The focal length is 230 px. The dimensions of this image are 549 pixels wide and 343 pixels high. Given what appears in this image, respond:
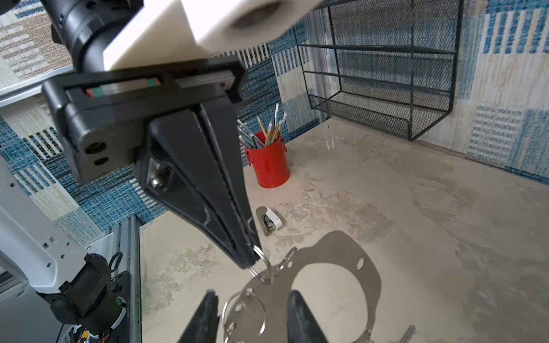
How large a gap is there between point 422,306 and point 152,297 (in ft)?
1.522

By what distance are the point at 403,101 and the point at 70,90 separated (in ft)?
2.214

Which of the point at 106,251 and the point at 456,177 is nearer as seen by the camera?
the point at 456,177

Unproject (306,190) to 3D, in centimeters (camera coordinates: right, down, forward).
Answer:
(7.4, 4.2, 58.2)

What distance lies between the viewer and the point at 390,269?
389mm

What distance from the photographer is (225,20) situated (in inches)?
2.54

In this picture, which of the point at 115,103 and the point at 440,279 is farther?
the point at 440,279

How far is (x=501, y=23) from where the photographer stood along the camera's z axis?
0.423m

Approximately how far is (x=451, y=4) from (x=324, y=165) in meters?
0.373

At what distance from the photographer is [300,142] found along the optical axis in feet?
2.525

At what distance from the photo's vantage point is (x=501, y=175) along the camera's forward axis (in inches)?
18.89

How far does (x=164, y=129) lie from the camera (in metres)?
0.103

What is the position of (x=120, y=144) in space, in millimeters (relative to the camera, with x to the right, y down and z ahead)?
(-71, -12, 102)

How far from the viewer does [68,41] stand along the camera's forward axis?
13.1 centimetres

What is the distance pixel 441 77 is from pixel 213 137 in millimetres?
562

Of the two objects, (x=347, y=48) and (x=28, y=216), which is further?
(x=347, y=48)

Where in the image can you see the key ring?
(264, 318)

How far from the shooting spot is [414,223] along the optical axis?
442mm
